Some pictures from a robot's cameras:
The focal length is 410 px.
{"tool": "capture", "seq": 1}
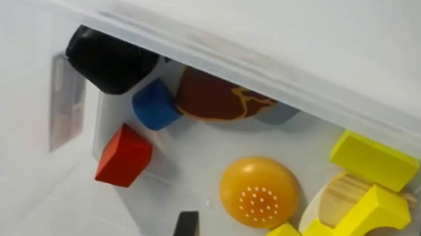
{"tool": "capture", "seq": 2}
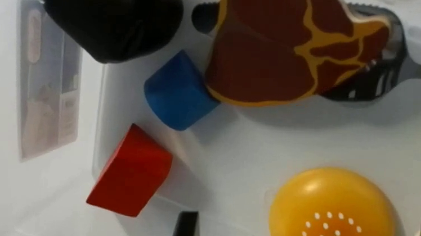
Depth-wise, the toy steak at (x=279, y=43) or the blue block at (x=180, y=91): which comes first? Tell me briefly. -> The toy steak sits closer.
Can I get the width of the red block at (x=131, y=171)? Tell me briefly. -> I'd estimate 3.4 cm.
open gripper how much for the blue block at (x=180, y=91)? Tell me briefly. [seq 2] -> Close to 3.3 cm.
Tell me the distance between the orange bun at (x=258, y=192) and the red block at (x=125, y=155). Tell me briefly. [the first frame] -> Straight line: 11.5 cm.
